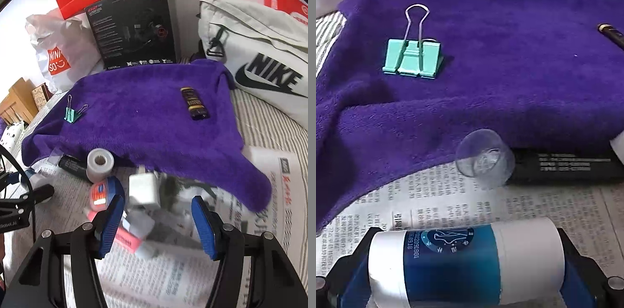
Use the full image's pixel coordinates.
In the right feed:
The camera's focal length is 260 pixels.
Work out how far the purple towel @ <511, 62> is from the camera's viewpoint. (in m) 0.197
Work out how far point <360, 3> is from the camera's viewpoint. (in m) 0.200
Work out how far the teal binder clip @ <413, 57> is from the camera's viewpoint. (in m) 0.177
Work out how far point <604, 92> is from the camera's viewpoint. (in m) 0.185
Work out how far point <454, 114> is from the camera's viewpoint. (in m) 0.125
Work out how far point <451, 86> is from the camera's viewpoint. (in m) 0.178
